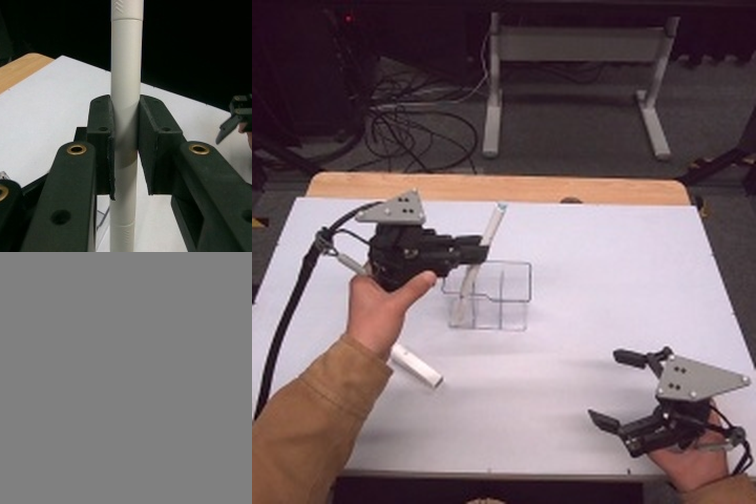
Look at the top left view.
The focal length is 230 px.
How long would a straight line from the long white tube at (126, 105) to the surface at (166, 136) be? approximately 2.6 centimeters
In this picture, how far from the camera is the surface at (166, 136)? approximately 8.2 centimeters
What distance is the long white tube at (126, 105) from the camera at? approximately 10.0 centimeters
